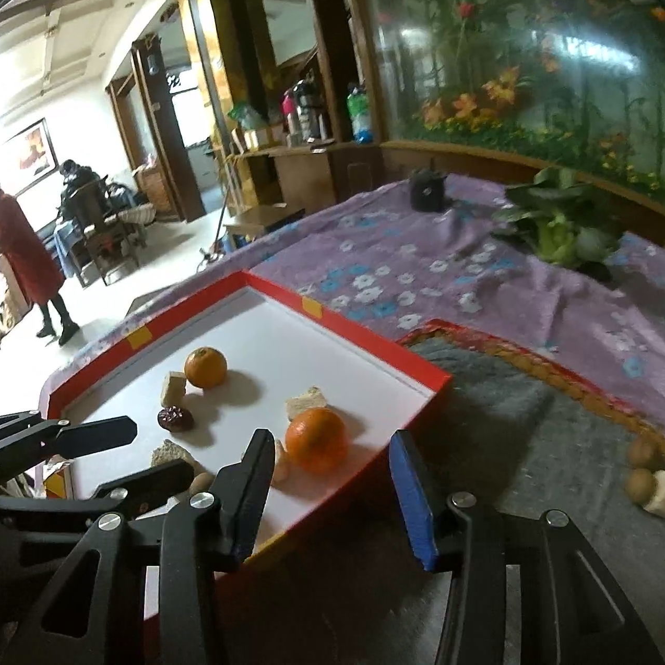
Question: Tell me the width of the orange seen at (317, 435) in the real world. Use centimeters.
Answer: 3.4 cm wide.

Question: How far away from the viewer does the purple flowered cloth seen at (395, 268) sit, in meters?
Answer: Depth: 0.343 m.

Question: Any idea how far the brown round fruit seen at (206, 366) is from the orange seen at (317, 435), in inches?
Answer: Around 4.4 in, point to point.

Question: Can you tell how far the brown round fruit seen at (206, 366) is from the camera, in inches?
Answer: 8.9 in or so.

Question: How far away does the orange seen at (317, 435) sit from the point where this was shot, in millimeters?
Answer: It's roughly 159 mm from the lens.

